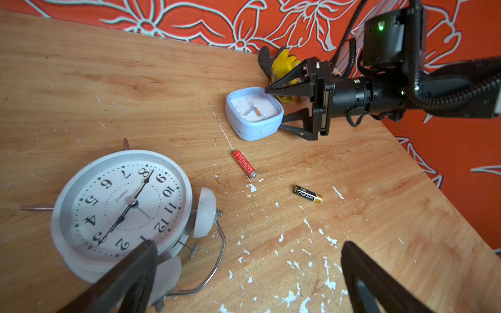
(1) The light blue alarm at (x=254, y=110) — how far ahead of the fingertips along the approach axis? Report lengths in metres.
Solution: 0.249 m more.
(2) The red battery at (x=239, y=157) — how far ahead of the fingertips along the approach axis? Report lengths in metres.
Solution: 0.181 m more.
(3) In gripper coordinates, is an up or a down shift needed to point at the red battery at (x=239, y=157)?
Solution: The gripper should go down.
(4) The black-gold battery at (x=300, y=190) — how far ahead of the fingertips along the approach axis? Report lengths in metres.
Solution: 0.165 m more.
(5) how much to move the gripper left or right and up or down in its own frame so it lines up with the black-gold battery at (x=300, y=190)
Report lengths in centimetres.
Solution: You'd move 7.6 cm right and 9.4 cm down.
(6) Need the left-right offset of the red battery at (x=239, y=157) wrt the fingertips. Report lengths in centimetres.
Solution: 2.2 cm left.
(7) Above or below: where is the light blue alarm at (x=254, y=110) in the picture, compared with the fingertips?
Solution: The light blue alarm at (x=254, y=110) appears above the fingertips in the picture.
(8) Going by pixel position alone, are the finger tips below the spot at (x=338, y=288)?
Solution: No.
